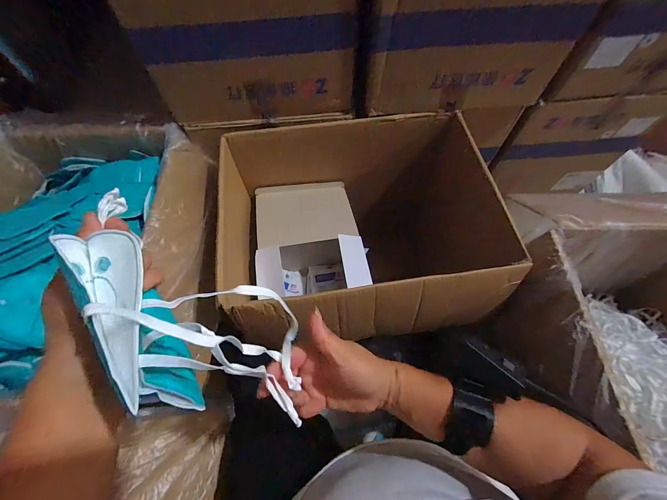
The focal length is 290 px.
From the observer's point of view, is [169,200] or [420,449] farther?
[169,200]

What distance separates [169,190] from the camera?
613 mm

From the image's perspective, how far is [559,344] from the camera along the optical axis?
1.625 ft

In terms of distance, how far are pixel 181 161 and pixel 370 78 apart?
453mm

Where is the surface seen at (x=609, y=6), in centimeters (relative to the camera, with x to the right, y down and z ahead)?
(49.7, -43.9, 52.5)

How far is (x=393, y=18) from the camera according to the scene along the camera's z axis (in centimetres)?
51.8

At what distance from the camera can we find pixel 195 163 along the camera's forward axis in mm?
694

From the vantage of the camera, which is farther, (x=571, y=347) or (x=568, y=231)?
(x=568, y=231)

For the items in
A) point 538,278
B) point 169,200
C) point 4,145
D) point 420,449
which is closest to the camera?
point 420,449

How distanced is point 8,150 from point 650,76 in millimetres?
1463

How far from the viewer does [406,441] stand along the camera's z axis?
0.37 meters

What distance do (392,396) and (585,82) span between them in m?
0.88

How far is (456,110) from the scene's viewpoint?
2.254 ft

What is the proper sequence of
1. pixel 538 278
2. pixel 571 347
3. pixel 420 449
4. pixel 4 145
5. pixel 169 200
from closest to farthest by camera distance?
pixel 420 449 < pixel 571 347 < pixel 538 278 < pixel 169 200 < pixel 4 145

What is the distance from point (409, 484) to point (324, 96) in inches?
26.75

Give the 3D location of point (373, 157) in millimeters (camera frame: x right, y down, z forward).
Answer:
(115, -266, 836)

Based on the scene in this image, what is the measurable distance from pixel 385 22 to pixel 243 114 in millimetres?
343

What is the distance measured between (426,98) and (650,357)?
73.1 centimetres

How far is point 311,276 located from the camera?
34.55 inches

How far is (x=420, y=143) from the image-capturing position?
0.77 metres

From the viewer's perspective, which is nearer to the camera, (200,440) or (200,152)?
(200,440)

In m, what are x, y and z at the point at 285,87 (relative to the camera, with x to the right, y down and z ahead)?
(-0.104, -0.352, 0.632)

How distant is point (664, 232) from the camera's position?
60.8 centimetres
